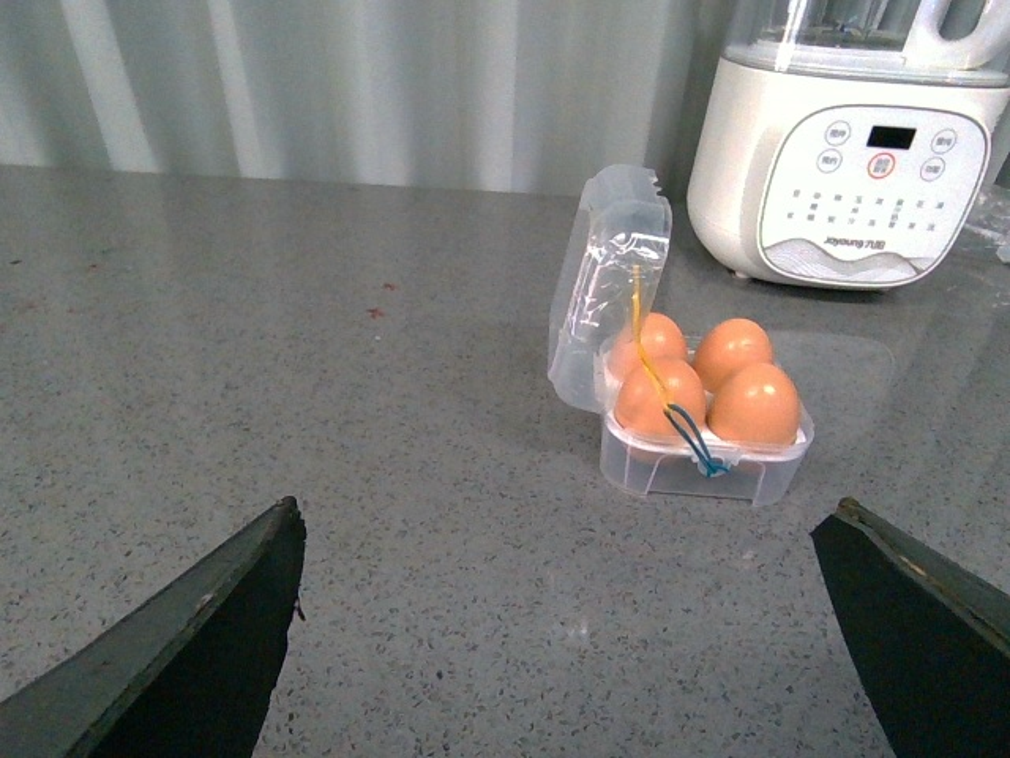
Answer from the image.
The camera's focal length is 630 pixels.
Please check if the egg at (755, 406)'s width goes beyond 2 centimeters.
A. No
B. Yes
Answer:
B.
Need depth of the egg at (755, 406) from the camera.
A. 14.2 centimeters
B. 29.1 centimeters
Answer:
B.
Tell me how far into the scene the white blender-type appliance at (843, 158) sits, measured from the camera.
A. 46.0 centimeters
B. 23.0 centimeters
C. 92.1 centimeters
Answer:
A.
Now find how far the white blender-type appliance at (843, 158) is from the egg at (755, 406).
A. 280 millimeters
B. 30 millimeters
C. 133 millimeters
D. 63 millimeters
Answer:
A.
